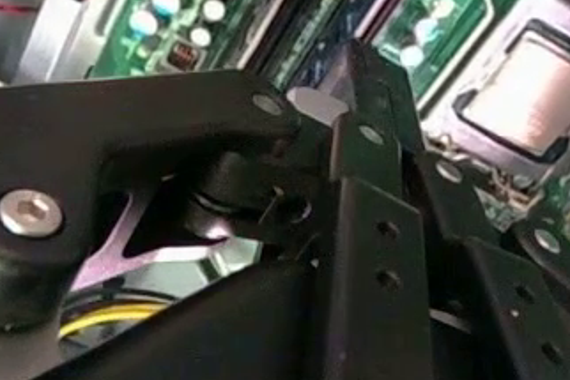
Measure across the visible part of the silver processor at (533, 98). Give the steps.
Real span ≈ 3.3 cm
Edge pixels: (505, 142), (565, 50)
Apparent span = √((565 − 505)² + (142 − 50)²) = 110 px
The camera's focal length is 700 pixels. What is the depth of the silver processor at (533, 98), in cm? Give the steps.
Distance from the camera = focal length × real span ÷ apparent span = 700 × 3.3 ÷ 110 = 21.0 cm
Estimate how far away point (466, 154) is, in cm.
22.2
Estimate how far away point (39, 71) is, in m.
0.22
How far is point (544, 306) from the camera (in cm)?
9.5
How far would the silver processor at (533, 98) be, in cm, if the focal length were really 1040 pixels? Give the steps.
Distance from the camera = focal length × real span ÷ apparent span = 1040 × 3.3 ÷ 110 = 31.2 cm
